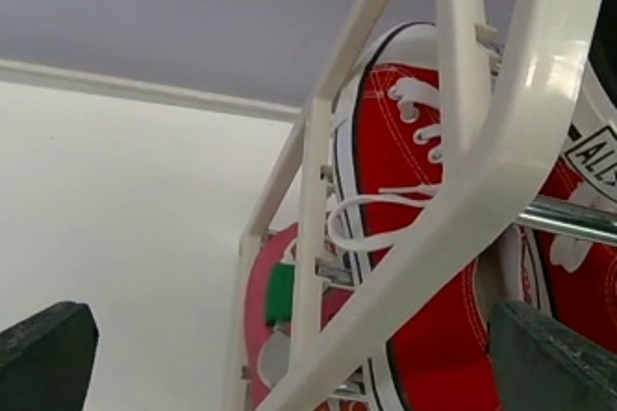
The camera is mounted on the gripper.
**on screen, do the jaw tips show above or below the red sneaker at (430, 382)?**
above

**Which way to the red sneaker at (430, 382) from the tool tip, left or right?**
right

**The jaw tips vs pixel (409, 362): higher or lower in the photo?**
higher

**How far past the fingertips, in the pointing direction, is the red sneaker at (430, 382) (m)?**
0.060 m

